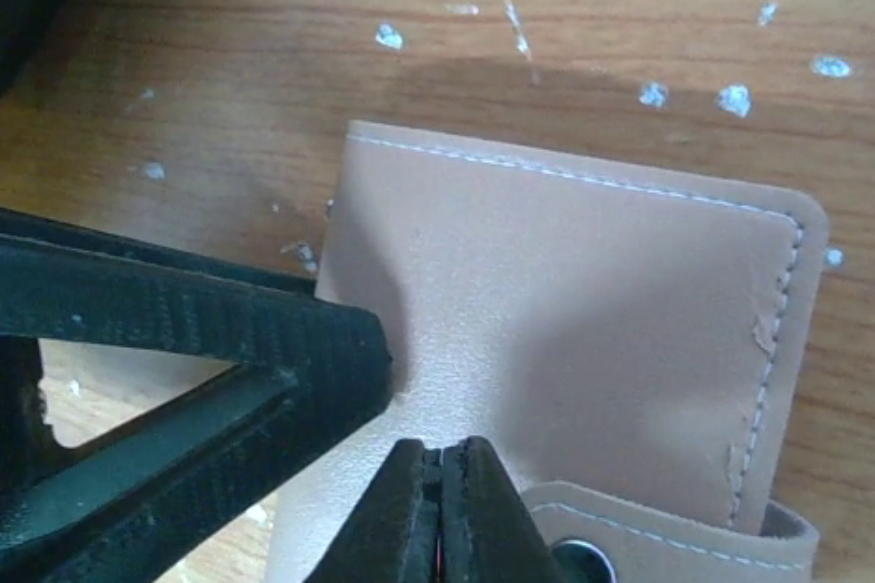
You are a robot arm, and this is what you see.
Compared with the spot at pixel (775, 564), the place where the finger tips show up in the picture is higher.
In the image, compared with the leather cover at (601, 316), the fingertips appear lower.
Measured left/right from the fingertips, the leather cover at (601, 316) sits 2 cm to the right.
